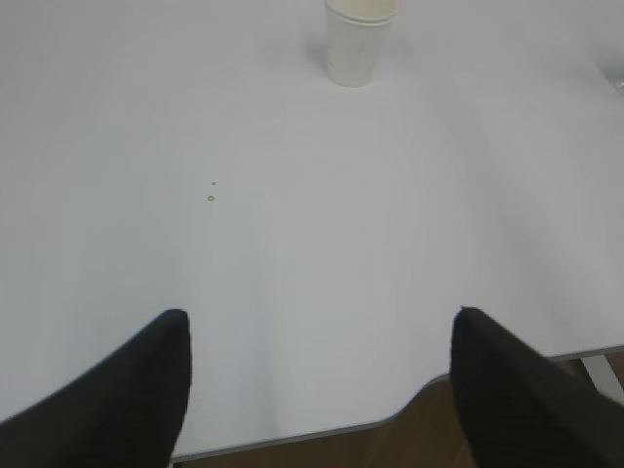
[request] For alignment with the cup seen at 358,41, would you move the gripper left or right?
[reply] right
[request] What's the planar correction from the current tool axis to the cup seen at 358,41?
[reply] 4.3 centimeters to the right; 6.5 centimeters up
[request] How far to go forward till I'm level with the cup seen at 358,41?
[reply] around 43.0 centimeters
